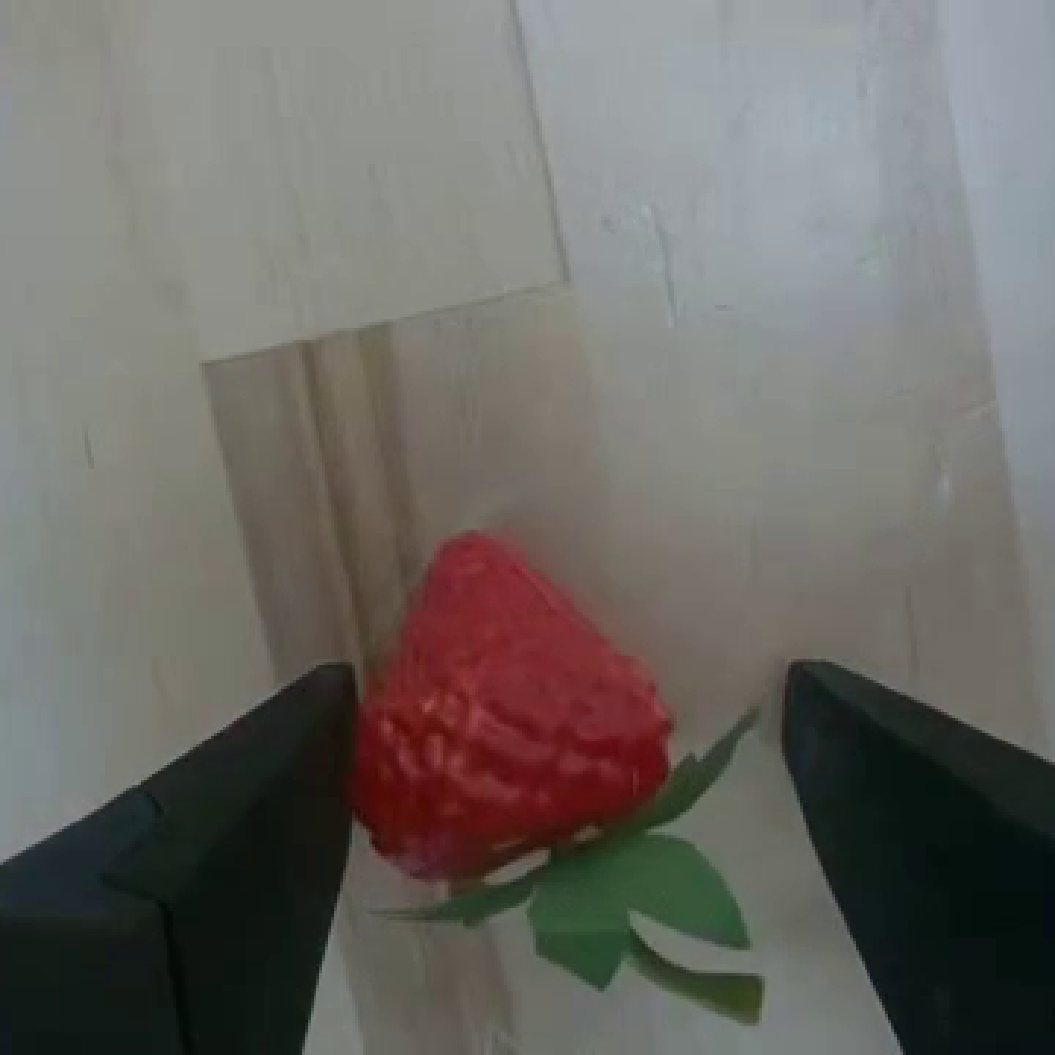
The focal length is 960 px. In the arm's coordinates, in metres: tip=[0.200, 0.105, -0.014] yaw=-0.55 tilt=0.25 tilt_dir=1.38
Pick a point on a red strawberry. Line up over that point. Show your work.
Red strawberry: pixel (517, 719)
Where the gripper would land: (577, 695)
Gap right in the image ≈ -0.006 m
Gap up in the image ≈ 0.002 m
Image right, in the arm's axes = (cos(yaw), sin(yaw)) = (cos(-0.55), sin(-0.55)) = (0.853, -0.523)
Image up, in the arm's axes = (-sin(yaw), cos(yaw)) = (0.523, 0.853)
Move = gap right · image right + gap up · image up = -0.006 · (0.853, -0.523) + 0.002 · (0.523, 0.853) = (-0.004, 0.005) m
Target = tip + move = (0.200, 0.105) + (-0.004, 0.005) = (0.196, 0.110) m
Distance to move = √((-0.004)² + 0.005²) = 0.006 m
Lined up before moving (within 0.02 m)? 0.006 < 0.02, so yes
